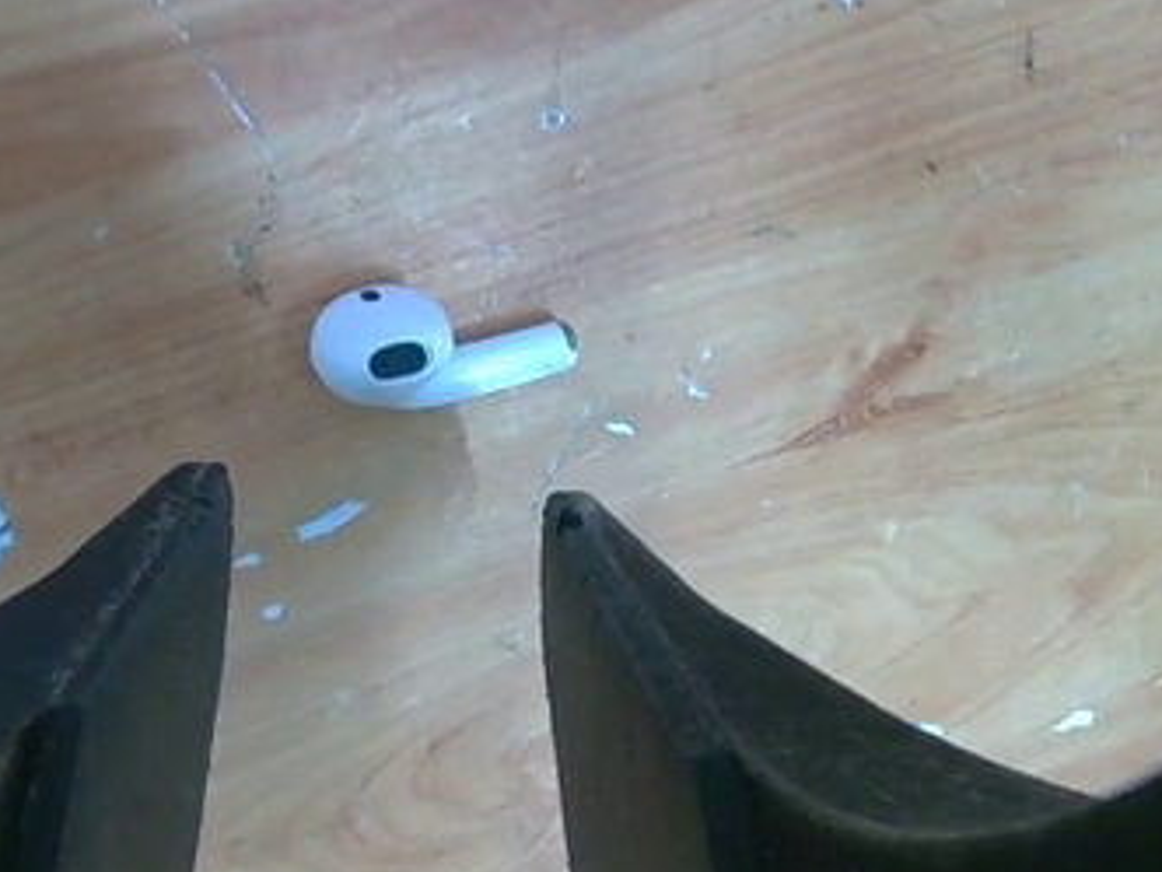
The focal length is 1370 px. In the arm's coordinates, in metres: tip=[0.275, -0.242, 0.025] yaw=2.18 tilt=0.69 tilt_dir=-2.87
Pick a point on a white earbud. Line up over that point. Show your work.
White earbud: at (386, 348)
Going straight down, the gripper lands at: (344, 468)
Offset right in the image ≈ 0.004 m
Offset up in the image ≈ 0.016 m
Image right, in the arm's axes = (cos(yaw), sin(yaw)) = (cos(2.18), sin(2.18)) = (-0.572, 0.820)
Image up, in the arm's axes = (-sin(yaw), cos(yaw)) = (-0.820, -0.572)
Move = offset right × image right + offset up × image up = 0.004 × (-0.572, 0.820) + 0.016 × (-0.820, -0.572) = (-0.015, -0.006) m
Target = tip + move = (0.275, -0.242) + (-0.015, -0.006) = (0.260, -0.248) m
Length of the move = √((-0.015)² + (-0.006)²) = 0.016 m
Lined up already (within 0.02 m)? 0.016 < 0.02, so yes
